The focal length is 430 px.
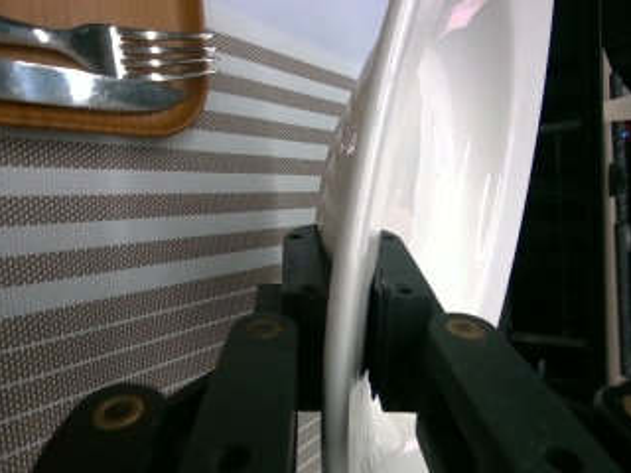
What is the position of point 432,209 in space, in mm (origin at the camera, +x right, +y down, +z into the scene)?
(48, -11, 176)

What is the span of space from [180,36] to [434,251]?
0.156m

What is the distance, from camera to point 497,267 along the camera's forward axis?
0.190m

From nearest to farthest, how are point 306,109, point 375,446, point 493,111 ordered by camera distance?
point 375,446 < point 493,111 < point 306,109

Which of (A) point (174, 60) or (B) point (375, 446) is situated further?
(A) point (174, 60)

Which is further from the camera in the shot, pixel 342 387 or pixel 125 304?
pixel 125 304

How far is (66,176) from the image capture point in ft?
0.561

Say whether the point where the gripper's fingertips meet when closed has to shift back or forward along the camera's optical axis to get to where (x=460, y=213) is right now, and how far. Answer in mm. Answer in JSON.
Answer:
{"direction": "forward", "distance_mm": 70}

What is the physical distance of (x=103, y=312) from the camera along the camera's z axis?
182mm

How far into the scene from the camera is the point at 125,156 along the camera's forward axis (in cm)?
19.2

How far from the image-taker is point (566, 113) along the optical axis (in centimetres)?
174.3

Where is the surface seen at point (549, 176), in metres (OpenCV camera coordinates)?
(0.857, -0.221, 1.596)

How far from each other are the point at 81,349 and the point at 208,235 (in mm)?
82

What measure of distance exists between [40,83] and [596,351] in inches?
52.43

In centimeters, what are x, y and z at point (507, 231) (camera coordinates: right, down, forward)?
(8.4, -0.2, 19.0)

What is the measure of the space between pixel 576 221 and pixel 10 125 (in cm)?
172.6

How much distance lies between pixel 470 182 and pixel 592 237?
113.2 cm

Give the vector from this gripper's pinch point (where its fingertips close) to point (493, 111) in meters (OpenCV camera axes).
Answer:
(0.069, -0.058, 0.066)

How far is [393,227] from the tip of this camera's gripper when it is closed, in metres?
0.056

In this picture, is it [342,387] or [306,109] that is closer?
[342,387]

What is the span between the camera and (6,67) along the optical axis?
150 mm

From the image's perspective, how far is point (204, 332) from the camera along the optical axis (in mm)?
223

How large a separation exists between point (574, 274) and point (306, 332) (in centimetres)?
171.8

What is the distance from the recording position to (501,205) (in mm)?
187

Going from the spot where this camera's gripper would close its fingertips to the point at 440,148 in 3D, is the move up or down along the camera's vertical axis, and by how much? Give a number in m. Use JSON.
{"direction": "up", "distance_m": 0.042}

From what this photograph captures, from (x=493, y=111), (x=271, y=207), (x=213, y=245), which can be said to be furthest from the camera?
(x=271, y=207)

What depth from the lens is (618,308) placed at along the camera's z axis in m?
1.116
